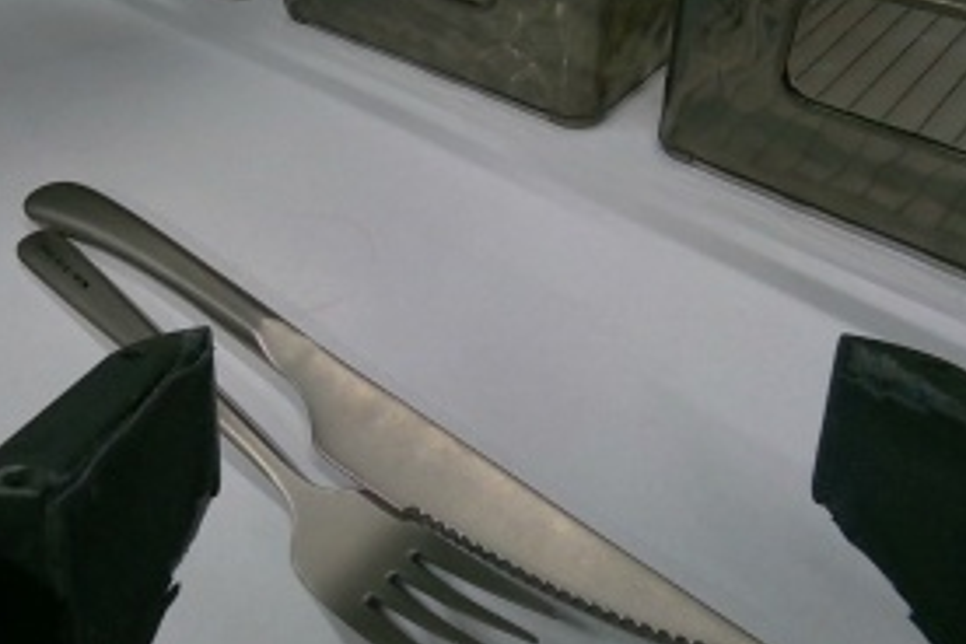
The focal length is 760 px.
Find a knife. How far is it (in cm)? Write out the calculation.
Position in the image: (393, 449)
Edge pixels: (366, 489), (417, 413)
Apparent span = √((417 - 366)² + (489 - 413)²) = 92 px
Real span ≈ 2.0 cm
Depth = focal length × real span / apparent span = 760 × 2.0 / 92 = 16.5 cm
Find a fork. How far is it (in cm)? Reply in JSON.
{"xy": [365, 554], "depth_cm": 14.7}
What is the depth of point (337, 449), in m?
0.165
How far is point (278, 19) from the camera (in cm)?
31.0
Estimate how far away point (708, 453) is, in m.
0.157
